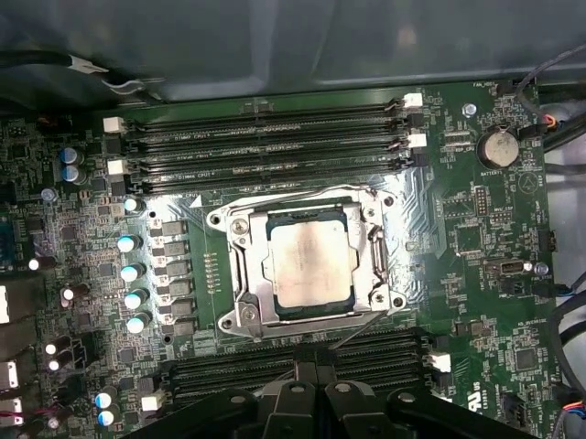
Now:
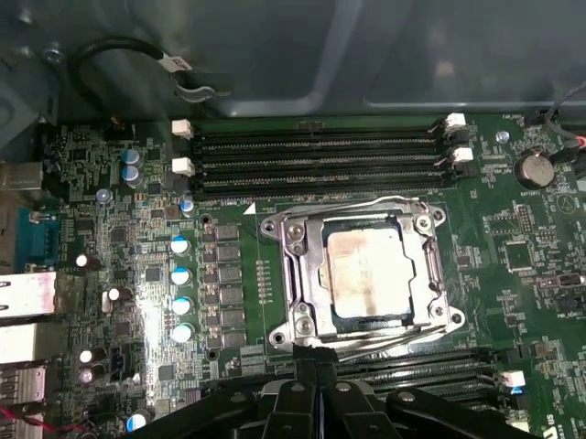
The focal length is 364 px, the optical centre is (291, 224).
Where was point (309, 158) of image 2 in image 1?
[255, 146]
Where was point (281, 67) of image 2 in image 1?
[208, 59]
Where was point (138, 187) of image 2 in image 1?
[83, 183]
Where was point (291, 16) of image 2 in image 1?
[199, 20]
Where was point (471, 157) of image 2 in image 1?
[423, 143]
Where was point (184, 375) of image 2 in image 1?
[143, 357]
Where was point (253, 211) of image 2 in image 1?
[199, 204]
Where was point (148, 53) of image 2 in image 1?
[53, 62]
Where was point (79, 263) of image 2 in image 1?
[32, 268]
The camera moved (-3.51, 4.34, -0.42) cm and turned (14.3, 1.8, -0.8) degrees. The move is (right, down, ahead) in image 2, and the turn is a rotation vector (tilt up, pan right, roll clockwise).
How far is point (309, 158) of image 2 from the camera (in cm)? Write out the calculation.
In image 1: (255, 146)
Lens distortion: small
Without the rotation = (255, 146) rotated by (-14.3, -1.8, 0.8) degrees = (245, 237)
Shift in y = 237 - 158 = 79 px
Pixels from centre = 237 - 224 = 13 px
Depth = (focal length × move down - pixels from centre × move ahead) / shift = (364 × 4.34 - 13 × (-0.42)) / 79 = (1579.76 - (-5.46)) / 79 = 1585.22 / 79 = 20.1 cm
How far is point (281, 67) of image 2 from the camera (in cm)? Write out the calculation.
In image 1: (208, 59)
Lens distortion: small
Without the rotation = (208, 59) rotated by (-14.3, -1.8, 0.8) degrees = (204, 157)
Shift in y = 157 - 67 = 90 px
Pixels from centre = 157 - 224 = -67 px
Depth = (focal length × move down - pixels from centre × move ahead) / shift = (364 × 4.34 - (-67) × (-0.42)) / 90 = (1579.76 - 28.14) / 90 = 1551.62 / 90 = 17.2 cm
